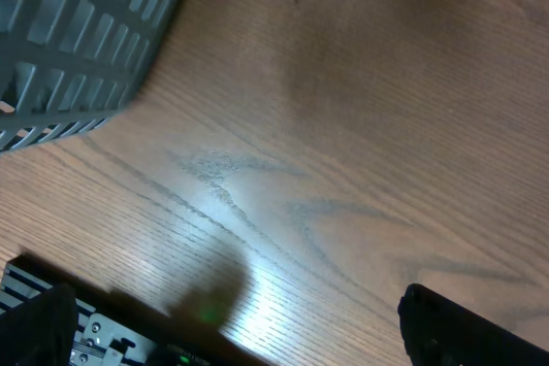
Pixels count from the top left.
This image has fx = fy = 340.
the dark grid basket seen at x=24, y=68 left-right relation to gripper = Left.
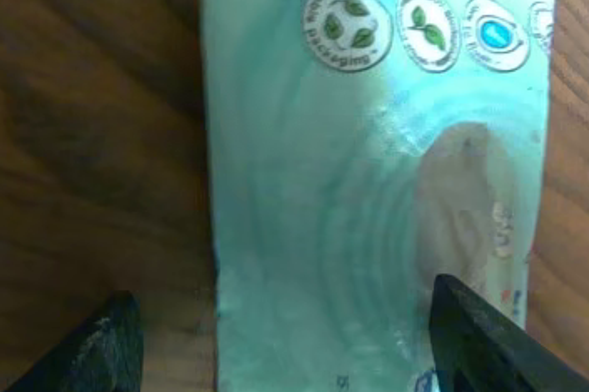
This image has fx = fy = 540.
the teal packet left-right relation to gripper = Right.
